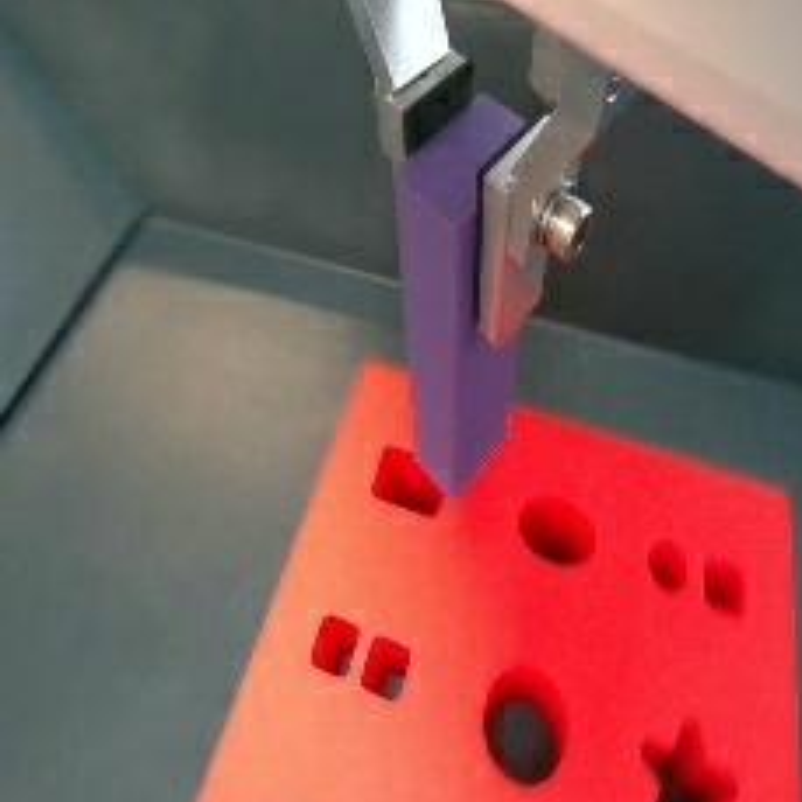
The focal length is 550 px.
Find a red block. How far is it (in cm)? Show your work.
Pixel: (597, 635)
Edges: (274, 598), (793, 598)
Span in pixels = 793 − 274 = 519 px
Actual span ≈ 23.9 cm
Distance = focal length × actual span ÷ span in pixels = 550 × 23.9 ÷ 519 = 25.3 cm
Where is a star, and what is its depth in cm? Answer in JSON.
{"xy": [691, 793], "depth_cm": 23.2}
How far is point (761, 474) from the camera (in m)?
0.33
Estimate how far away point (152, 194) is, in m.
0.44
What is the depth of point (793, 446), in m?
0.34
